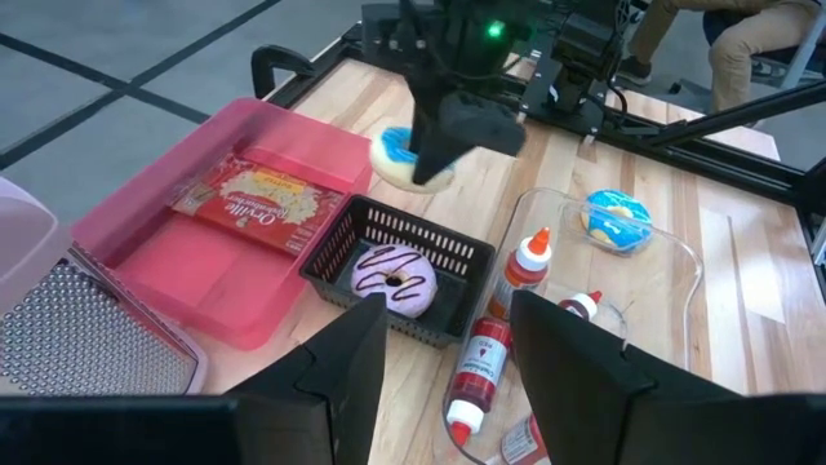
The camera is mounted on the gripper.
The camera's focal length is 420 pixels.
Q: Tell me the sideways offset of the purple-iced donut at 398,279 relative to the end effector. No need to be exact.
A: 1 inch left
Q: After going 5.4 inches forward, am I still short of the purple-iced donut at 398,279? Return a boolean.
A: true
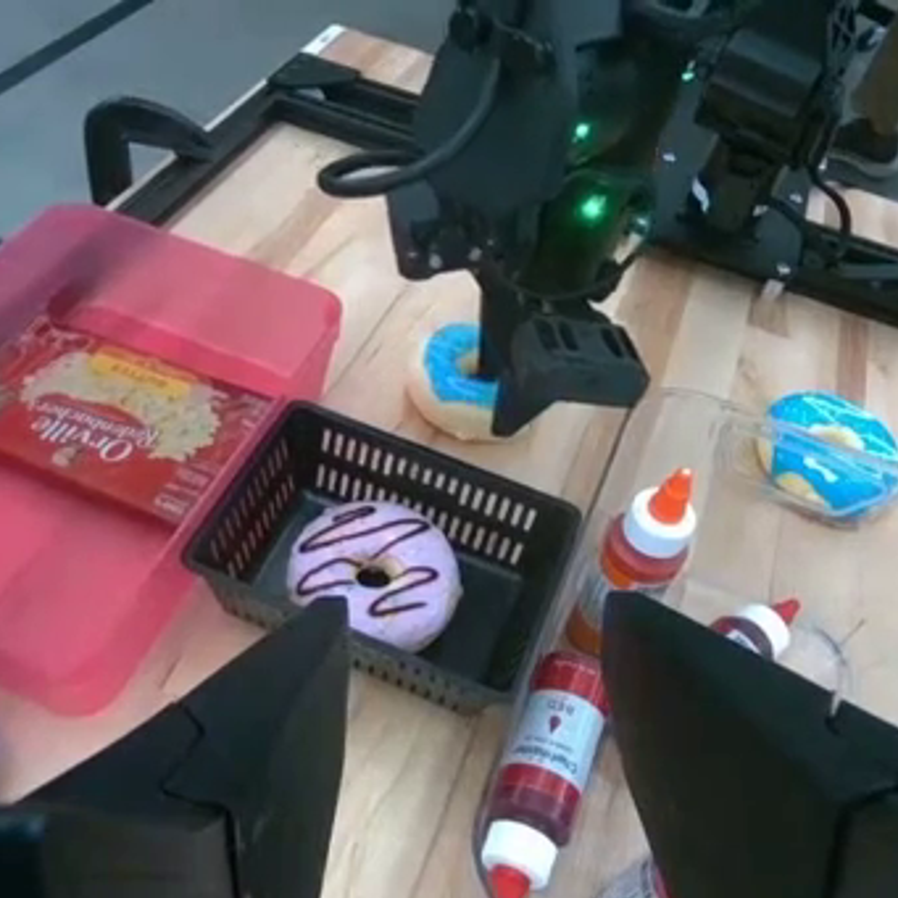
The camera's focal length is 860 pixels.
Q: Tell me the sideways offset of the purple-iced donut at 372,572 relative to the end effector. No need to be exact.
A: 1 inch left
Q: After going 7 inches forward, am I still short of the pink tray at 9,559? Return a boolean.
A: true
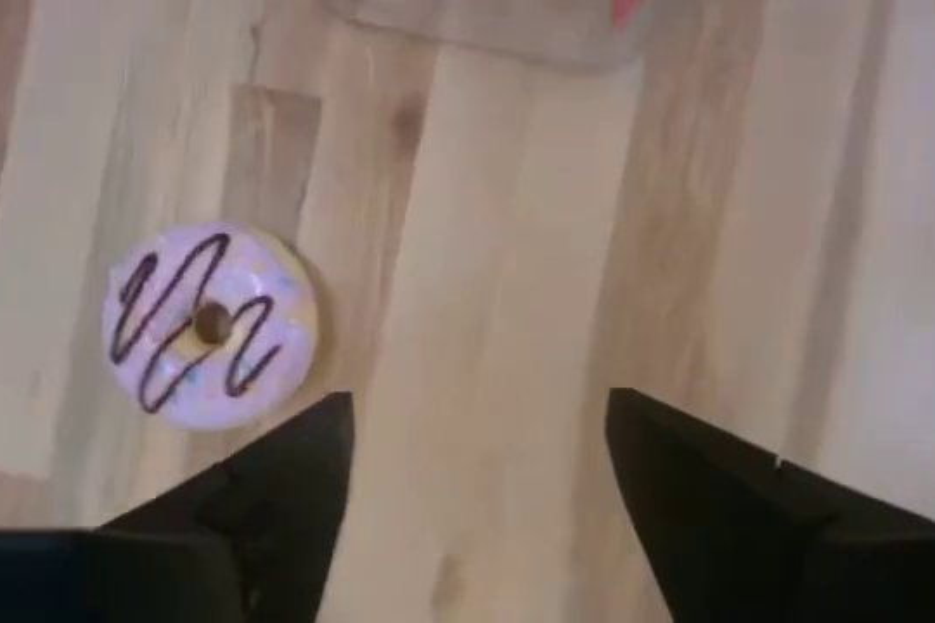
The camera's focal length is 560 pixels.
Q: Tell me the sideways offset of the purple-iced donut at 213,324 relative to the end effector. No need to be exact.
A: 4 inches left
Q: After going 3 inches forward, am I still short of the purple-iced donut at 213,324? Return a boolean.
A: true
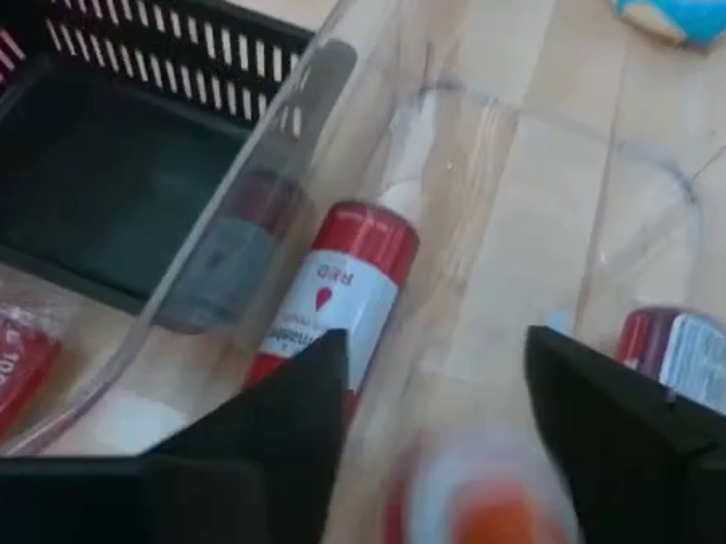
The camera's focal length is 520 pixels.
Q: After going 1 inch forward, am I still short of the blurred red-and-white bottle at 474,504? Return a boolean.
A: true
